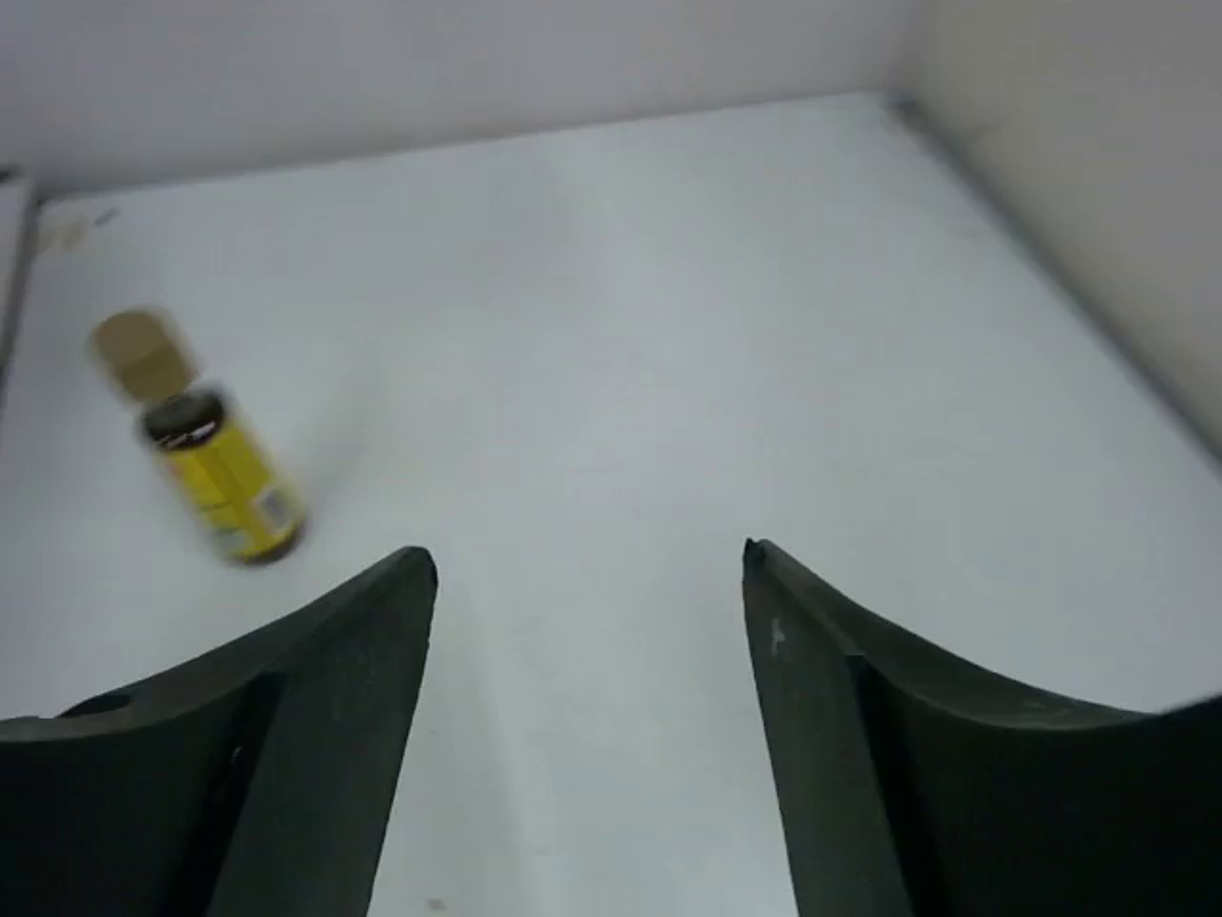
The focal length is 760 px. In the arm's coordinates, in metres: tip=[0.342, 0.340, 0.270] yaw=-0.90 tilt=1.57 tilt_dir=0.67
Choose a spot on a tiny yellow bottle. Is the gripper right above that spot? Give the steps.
Tiny yellow bottle: at (243, 501)
Going straight down, the gripper lands at: (560, 843)
Offset right in the image ~ -0.154 m
Offset up in the image ~ 0.131 m
Image right, in the arm's axes = (cos(yaw), sin(yaw)) = (cos(-0.90), sin(-0.90)) = (0.622, -0.783)
Image up, in the arm's axes = (-sin(yaw), cos(yaw)) = (0.783, 0.622)
Move = offset right * image right + offset up * image up = -0.154 * (0.622, -0.783) + 0.131 * (0.783, 0.622) = (0.007, 0.202) m
Target = tip + move = (0.342, 0.340) + (0.007, 0.202) = (0.349, 0.542) m
Distance to move = sqrt(0.007**2 + 0.202**2) = 0.202 m
Lined up (within 0.02 m)? 0.202 >= 0.02, so no
